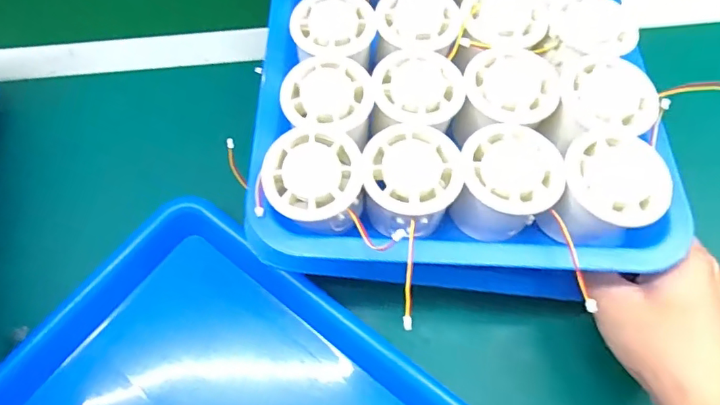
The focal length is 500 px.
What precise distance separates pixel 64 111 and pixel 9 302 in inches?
7.01

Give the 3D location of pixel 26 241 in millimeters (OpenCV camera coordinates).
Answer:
(-288, 34, 406)

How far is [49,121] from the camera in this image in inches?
17.03

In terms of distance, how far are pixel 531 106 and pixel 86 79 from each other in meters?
0.41

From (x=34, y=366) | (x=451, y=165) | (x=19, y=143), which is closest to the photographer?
(x=451, y=165)

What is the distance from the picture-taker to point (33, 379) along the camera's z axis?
32.7cm

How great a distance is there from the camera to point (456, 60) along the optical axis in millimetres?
327

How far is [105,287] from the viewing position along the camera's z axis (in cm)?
34.7

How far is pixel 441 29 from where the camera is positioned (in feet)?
1.12

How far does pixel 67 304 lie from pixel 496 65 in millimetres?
333

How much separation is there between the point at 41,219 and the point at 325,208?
11.85 inches

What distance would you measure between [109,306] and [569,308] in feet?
1.09

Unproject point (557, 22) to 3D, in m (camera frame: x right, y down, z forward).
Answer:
(0.132, -0.122, 0.343)

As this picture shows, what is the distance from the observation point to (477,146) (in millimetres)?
299

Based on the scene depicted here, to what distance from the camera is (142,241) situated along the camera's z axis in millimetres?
359

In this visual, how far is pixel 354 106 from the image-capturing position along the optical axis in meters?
0.30

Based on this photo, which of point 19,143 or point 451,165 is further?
point 19,143

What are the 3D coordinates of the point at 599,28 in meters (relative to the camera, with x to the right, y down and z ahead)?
(0.156, -0.115, 0.338)

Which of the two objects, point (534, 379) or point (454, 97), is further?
point (534, 379)

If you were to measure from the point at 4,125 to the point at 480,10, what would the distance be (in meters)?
0.40

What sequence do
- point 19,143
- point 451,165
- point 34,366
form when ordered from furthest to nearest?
point 19,143 → point 34,366 → point 451,165

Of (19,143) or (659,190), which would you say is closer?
(659,190)

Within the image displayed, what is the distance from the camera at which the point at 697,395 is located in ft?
0.91
